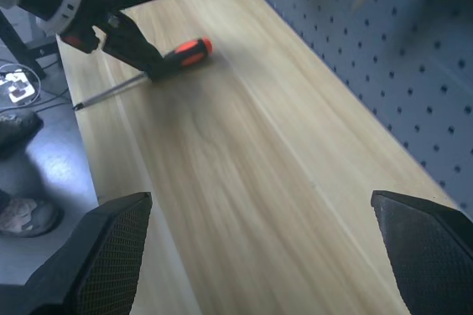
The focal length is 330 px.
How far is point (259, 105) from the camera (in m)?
0.367
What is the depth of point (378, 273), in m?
0.269
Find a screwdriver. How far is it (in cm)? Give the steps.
Position in the image: (192, 51)
Edges: (78, 103), (211, 43)
Span in pixels = √((211 − 78)² + (103 − 43)²) = 146 px
Real span ≈ 17.5 cm
Depth = focal length × real span / span in pixels = 330 × 17.5 / 146 = 39.6 cm
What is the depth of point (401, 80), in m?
0.293
